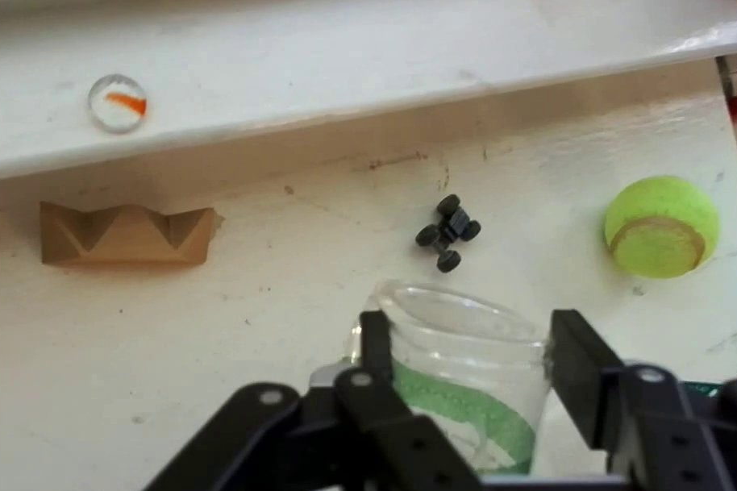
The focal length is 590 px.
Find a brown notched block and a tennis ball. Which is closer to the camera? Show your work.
Brown notched block: at (123, 234), depth ≈ 23.7 cm
Tennis ball: at (661, 226), depth ≈ 33.7 cm
Comparison: 23.7 < 33.7
Closer: brown notched block
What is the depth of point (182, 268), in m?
0.27
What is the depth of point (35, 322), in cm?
23.8
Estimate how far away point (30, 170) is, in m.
0.18
